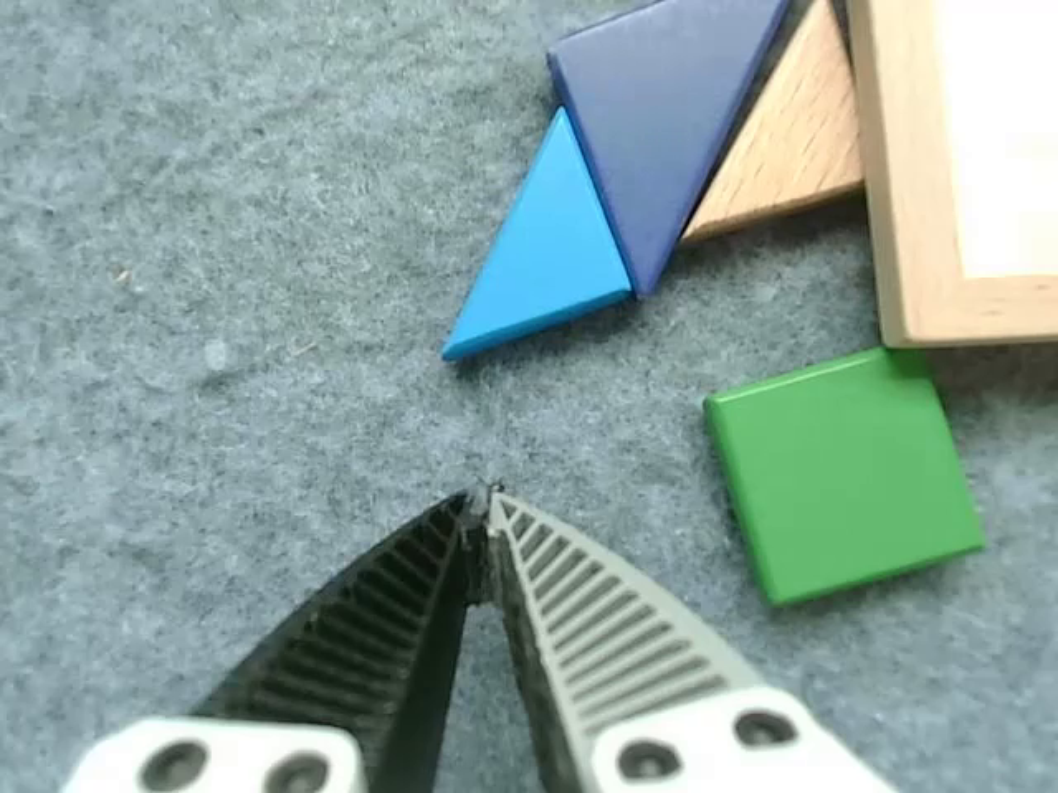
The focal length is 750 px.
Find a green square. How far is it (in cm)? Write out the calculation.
Position in the image: (843, 471)
Edge pixels: (733, 505), (952, 441)
Size in pixels = √((952 − 733)² + (505 − 441)²) = 228 px
Physical size ≈ 3.5 cm
Depth = focal length × physical size ÷ size in pixels = 750 × 3.5 ÷ 228 = 11.5 cm
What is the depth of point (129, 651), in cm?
13.9
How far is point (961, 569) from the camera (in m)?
0.12
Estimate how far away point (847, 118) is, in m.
0.12
